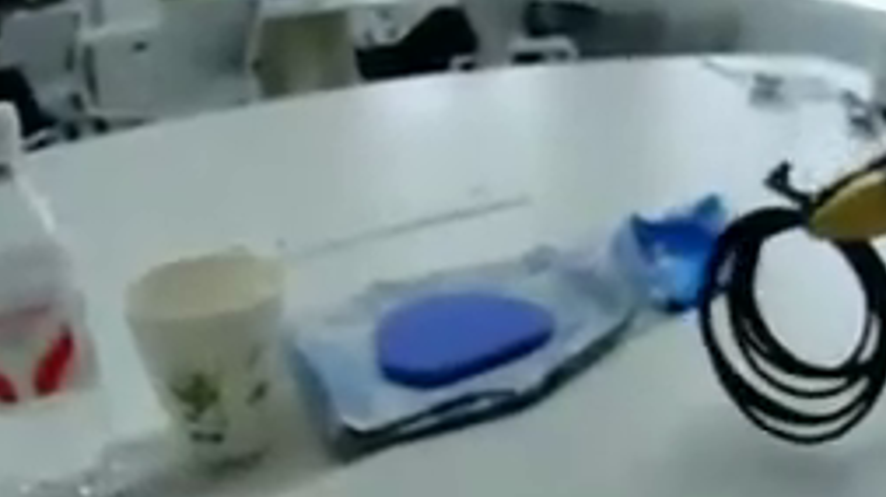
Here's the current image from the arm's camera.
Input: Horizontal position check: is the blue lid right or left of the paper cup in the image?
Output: right
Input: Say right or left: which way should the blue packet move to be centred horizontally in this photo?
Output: left
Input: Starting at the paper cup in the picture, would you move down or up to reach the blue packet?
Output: up
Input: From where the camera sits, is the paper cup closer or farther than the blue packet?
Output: closer
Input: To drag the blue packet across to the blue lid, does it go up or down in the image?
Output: down
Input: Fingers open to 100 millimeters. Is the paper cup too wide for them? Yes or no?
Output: No.
